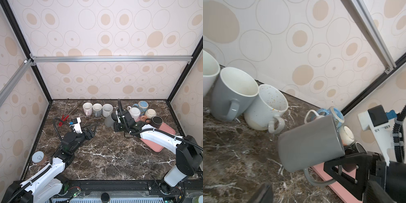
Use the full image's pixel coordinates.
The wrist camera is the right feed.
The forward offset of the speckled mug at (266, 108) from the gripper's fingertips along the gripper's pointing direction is 0.239 meters.
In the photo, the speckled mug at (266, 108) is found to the left of the gripper.
